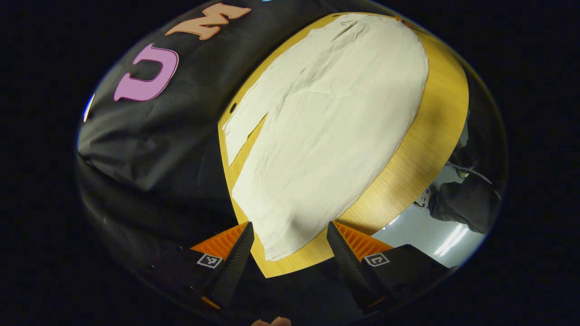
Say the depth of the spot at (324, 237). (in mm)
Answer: Depth: 151 mm.
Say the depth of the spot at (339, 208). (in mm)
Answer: Depth: 150 mm.
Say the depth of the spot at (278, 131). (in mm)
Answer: Depth: 245 mm.
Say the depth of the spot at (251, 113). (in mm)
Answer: Depth: 373 mm.
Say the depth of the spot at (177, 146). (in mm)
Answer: Depth: 514 mm.
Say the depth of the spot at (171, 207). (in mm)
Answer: Depth: 485 mm.
